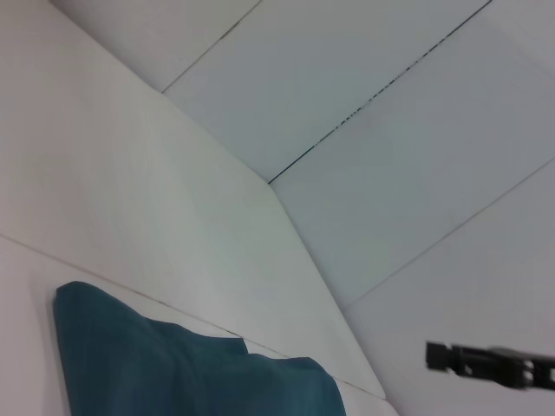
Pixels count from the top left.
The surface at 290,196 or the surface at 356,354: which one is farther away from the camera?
the surface at 290,196
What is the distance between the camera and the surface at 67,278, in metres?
approximately 0.402 meters
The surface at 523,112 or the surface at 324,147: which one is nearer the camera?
the surface at 523,112
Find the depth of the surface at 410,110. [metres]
approximately 1.122 meters
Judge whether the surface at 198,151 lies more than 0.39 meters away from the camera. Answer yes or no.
yes
